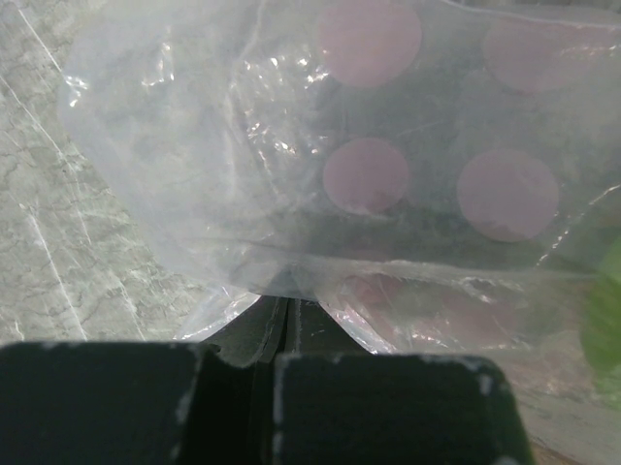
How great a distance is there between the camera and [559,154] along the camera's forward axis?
10.4 centimetres

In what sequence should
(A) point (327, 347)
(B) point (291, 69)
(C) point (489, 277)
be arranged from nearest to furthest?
1. (A) point (327, 347)
2. (B) point (291, 69)
3. (C) point (489, 277)

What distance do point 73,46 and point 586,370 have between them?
8.57 inches

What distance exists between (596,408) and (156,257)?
201mm

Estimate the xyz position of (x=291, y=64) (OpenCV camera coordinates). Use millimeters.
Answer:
(-5, -47, 104)

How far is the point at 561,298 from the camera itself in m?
0.13

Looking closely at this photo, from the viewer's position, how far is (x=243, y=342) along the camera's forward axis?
0.08m

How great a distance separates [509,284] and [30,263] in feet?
0.68

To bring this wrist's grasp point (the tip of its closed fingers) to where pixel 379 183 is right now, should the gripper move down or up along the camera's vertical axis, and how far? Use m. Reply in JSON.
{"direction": "up", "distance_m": 0.034}

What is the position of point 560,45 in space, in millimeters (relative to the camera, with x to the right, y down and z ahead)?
(60, -45, 90)

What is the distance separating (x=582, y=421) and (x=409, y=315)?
10.0cm

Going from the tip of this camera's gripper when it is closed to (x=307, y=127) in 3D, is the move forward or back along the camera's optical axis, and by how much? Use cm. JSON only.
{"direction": "back", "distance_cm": 3.6}

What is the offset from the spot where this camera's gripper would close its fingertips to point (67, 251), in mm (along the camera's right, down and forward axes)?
(-102, -10, 19)

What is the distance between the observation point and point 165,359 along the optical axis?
0.03 metres

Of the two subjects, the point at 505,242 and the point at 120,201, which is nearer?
the point at 505,242

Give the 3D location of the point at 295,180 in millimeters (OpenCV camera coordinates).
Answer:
(-5, -18, 125)

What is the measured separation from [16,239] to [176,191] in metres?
0.09

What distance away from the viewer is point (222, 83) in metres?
0.11

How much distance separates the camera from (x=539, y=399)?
0.551 feet

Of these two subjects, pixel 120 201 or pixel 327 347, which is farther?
pixel 120 201

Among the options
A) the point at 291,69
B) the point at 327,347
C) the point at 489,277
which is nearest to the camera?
the point at 327,347

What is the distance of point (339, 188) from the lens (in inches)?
4.88

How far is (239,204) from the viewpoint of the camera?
0.14 meters

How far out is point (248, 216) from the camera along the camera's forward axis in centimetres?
13.7

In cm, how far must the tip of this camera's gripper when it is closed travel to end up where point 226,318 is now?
4.6

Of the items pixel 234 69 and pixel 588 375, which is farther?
pixel 588 375

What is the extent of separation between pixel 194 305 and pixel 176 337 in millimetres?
31
